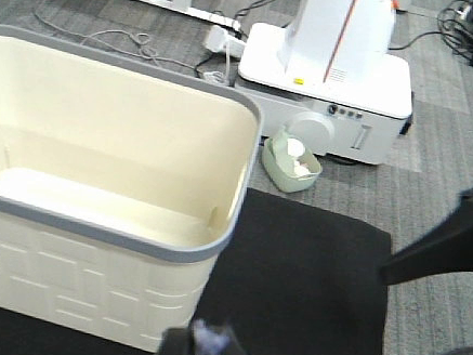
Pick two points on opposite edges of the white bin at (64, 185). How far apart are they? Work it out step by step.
Real span ≈ 30.9 cm
Opposite edges: (5, 307), (82, 46)
Span in the image = √((82 - 5)² + (307 - 46)²) = 272 px
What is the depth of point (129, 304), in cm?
53.6
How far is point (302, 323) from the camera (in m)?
0.665
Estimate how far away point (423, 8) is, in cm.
310.8
